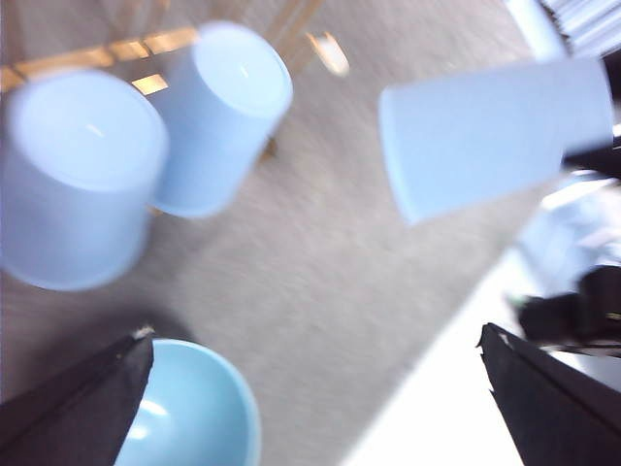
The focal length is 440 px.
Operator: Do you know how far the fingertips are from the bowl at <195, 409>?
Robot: It measures 20.6cm.
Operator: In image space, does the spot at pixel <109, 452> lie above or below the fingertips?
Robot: The spot at pixel <109, 452> appears below the fingertips in the shot.
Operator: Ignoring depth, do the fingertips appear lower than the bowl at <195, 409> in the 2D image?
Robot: No.
